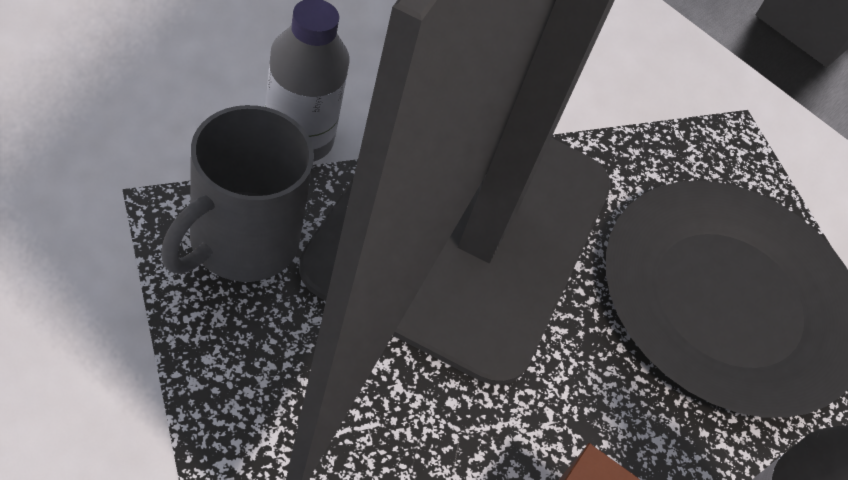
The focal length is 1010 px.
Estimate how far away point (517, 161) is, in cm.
61.8
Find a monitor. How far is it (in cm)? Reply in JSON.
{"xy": [421, 179], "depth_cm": 37.7}
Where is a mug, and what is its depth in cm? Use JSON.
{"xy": [235, 221], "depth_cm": 61.3}
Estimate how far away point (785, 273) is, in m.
0.760
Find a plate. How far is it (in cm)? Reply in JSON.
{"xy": [732, 297], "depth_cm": 73.7}
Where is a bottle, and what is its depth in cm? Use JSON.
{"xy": [310, 72], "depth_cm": 66.4}
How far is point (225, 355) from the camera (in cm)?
63.6
